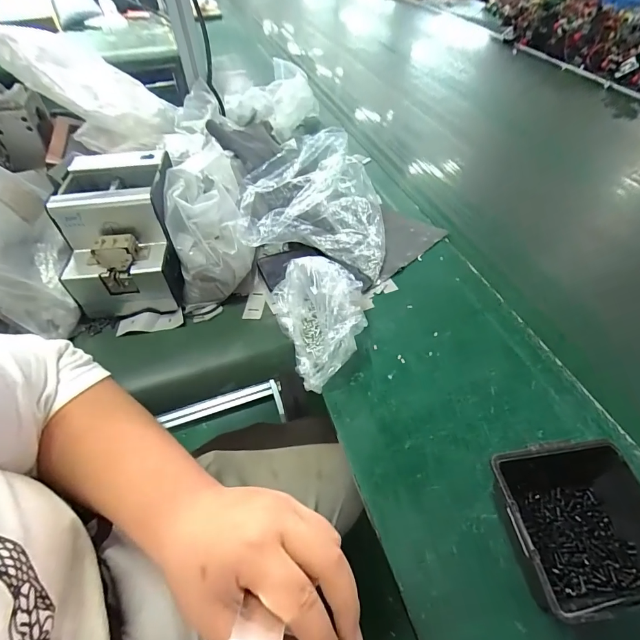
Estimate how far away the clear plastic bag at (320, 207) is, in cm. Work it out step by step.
Edges: (339, 129), (340, 264)
Real size ≈ 20.6 cm
Apparent size = √((340 - 339)² + (264 - 129)²) = 135 px
Focal length ≈ 380 px
Distance from the camera = focal length · real size / apparent size = 380 · 20.6 / 135 = 58.0 cm
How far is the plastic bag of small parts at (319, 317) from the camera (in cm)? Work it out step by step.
Edges: (319, 256), (319, 394)
Real size ≈ 17.2 cm
Apparent size = 394 - 256 = 138 px
Distance from the camera = focal length · real size / apparent size = 380 · 17.2 / 138 = 47.4 cm
